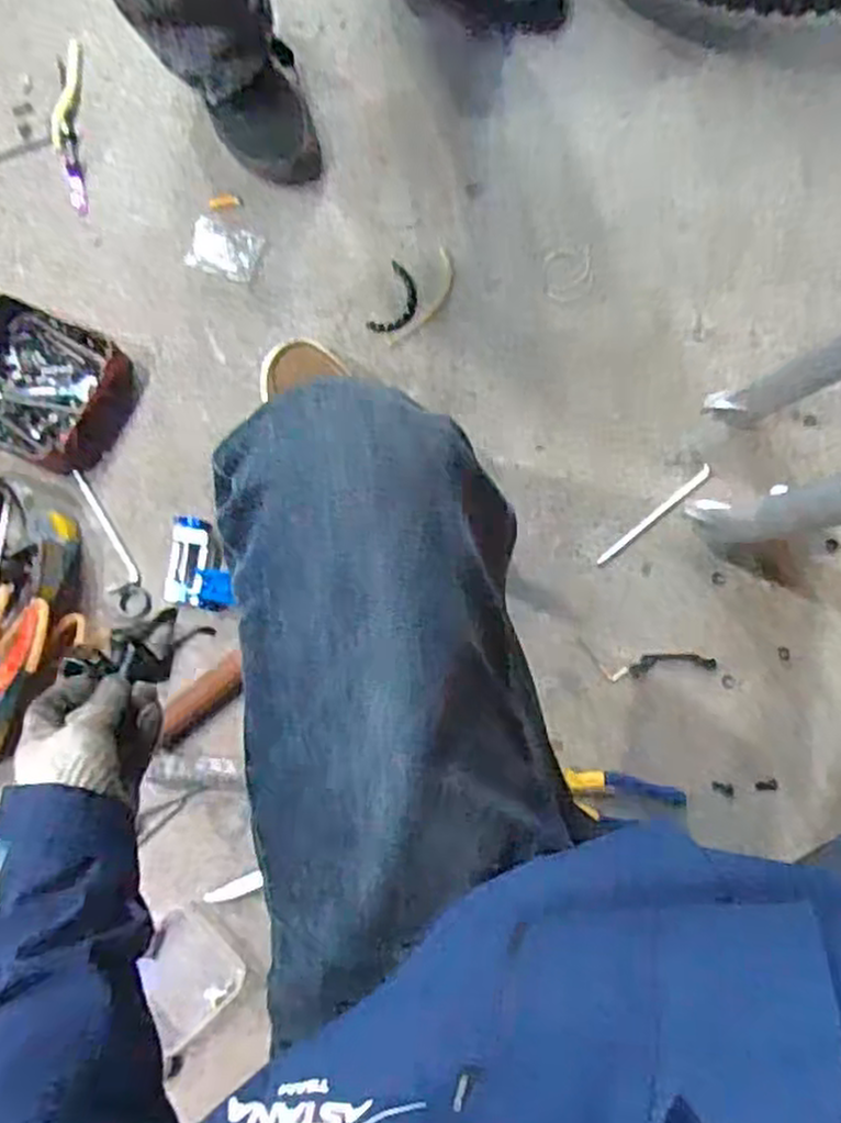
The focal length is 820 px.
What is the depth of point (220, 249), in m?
0.934
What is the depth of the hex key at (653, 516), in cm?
88.5
